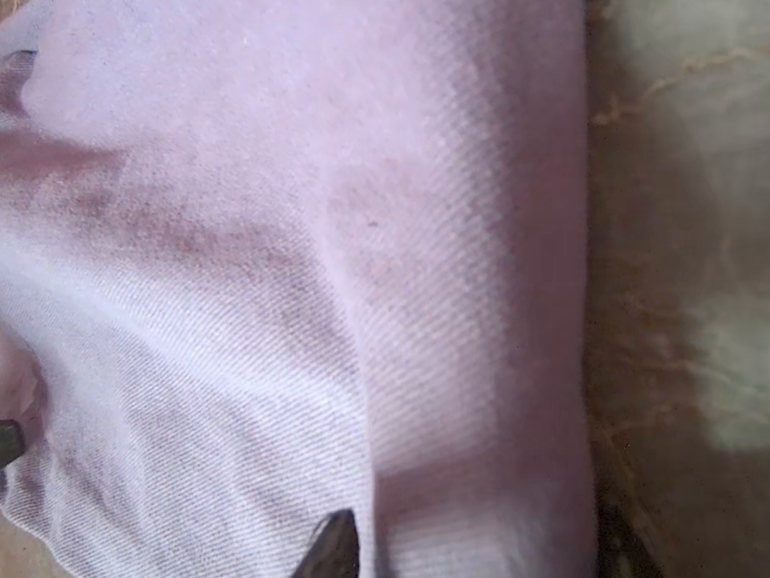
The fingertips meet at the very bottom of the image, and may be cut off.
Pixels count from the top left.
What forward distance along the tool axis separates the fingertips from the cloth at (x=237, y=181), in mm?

47mm

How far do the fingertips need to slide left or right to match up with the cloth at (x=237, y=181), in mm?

left 50mm

